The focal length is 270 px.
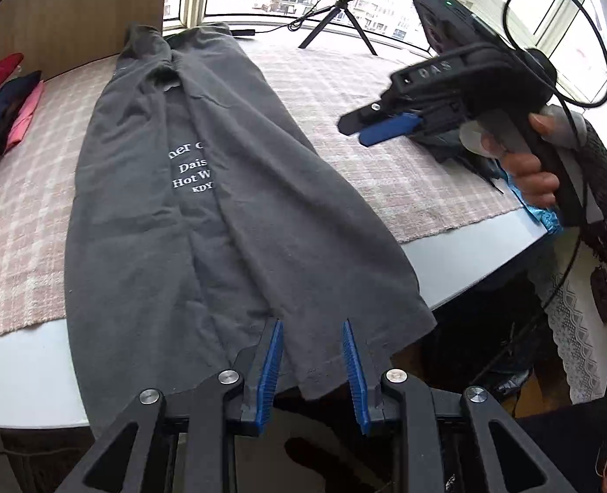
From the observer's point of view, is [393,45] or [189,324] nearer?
[189,324]

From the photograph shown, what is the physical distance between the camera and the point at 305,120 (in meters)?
0.316

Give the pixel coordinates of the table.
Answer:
(16, 377)

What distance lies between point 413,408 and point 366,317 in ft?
0.429

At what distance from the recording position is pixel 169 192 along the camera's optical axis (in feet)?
0.695

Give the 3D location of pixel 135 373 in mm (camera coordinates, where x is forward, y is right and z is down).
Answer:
(139, -112, 82)

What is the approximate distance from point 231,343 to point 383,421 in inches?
4.99

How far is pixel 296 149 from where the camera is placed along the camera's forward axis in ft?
0.821

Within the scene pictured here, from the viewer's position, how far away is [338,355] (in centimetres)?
17.2

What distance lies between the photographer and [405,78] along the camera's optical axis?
13.8 centimetres

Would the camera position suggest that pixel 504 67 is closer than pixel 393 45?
Yes

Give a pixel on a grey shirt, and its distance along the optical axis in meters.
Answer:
[214, 229], 0.208 meters

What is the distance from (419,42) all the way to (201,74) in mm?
935

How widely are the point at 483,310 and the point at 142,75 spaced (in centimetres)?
90.0

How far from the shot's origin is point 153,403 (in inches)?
2.41

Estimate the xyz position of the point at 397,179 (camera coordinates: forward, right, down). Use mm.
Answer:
(297, 110, -79)

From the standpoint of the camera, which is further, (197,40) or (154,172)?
(197,40)

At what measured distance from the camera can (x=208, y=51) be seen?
358mm

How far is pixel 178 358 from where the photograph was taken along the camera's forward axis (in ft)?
0.498
